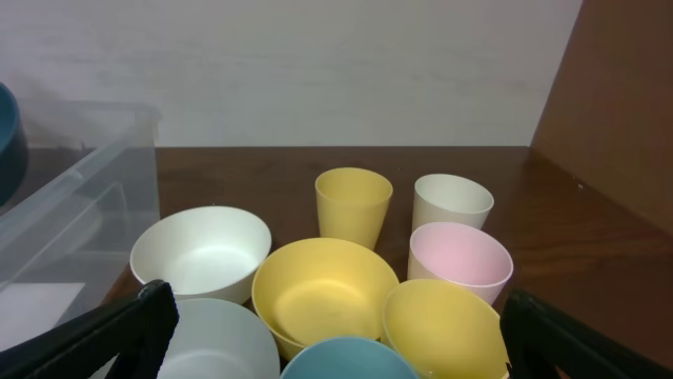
Prompt: Does the yellow bowl at (323, 283) sit left of your fingertips?
Response: Yep.

Prompt: Which lies at a smaller distance from the gripper's fingertips, the white bowl at (202, 251) or the pink cup at (459, 256)?
Response: pink cup

Prompt: Which is it for the yellow bowl at (323, 283) to reach the light blue cup at (344, 357): farther from the camera, or closer to it?
Response: closer

Prompt: The pink cup at (459, 256): which way does the light blue cup at (344, 357) have to move to get there, right or left?
Response: right

Prompt: Does the white bowl at (202, 251) need to move down or up in the image so that it reaches the light blue cup at (344, 357)?
Response: down

